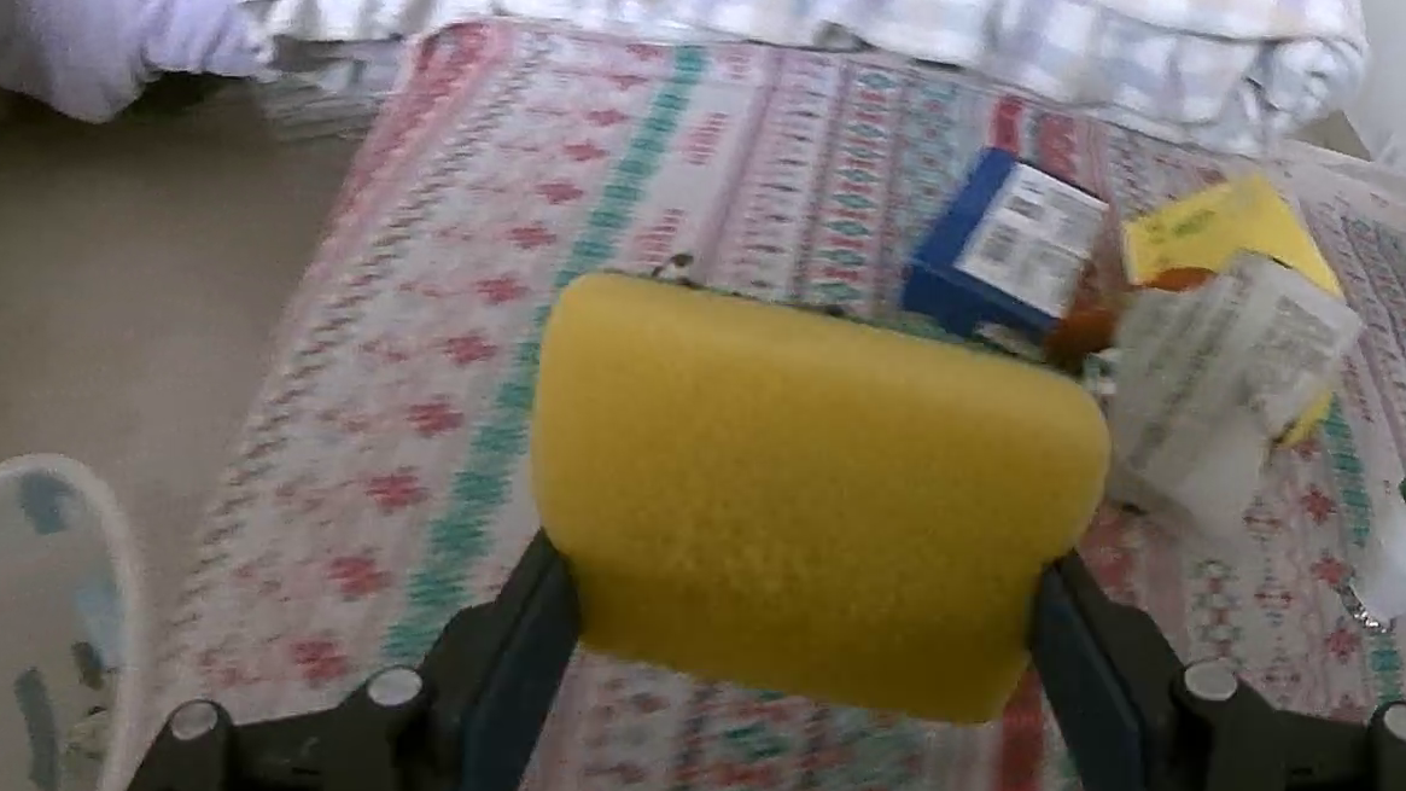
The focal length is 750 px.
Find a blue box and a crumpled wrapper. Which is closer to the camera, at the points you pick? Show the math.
Blue box: at (1011, 243), depth ≈ 25.8 cm
Crumpled wrapper: at (1229, 364), depth ≈ 20.3 cm
Comparison: 20.3 < 25.8
Closer to the camera: crumpled wrapper
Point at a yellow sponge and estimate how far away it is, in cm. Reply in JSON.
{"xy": [818, 509], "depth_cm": 10.0}
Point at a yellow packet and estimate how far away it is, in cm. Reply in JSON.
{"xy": [1229, 219], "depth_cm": 24.3}
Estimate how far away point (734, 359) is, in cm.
9.6
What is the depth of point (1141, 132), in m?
0.344
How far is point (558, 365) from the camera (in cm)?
9.7
